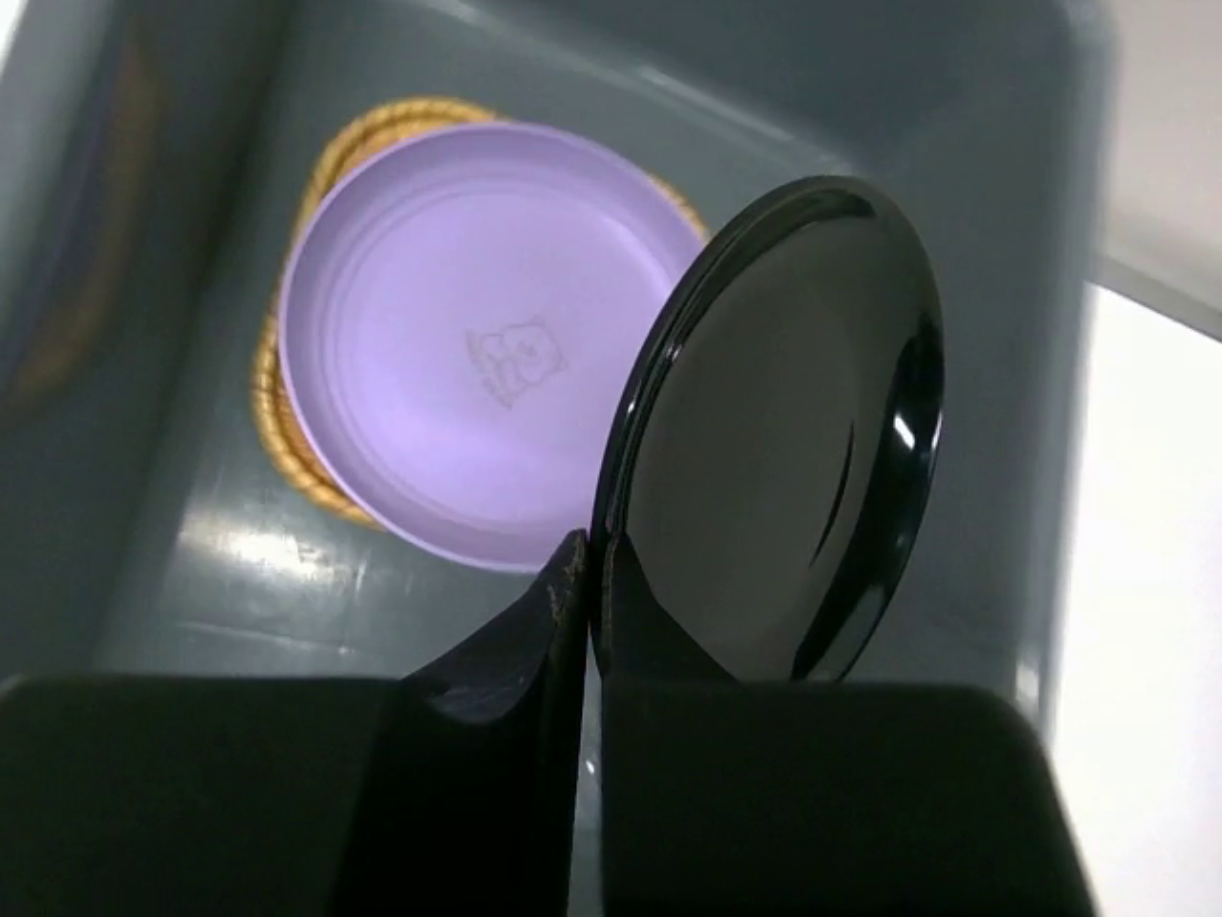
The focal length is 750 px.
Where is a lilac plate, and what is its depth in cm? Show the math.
Pixel: (478, 346)
Edge pixels: (385, 525), (546, 128)
Size in the image = sqrt((546 - 385)^2 + (525 - 128)^2) = 428 px
Real size ≈ 19.1 cm
Distance = focal length * real size / size in the image = 750 * 19.1 / 428 = 33.5 cm
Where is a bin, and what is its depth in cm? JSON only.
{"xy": [917, 77], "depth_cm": 37.5}
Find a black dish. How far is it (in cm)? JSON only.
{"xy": [783, 430], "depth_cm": 17.3}
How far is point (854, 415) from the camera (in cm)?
18.6
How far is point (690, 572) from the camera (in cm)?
16.9
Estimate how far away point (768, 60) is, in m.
0.387
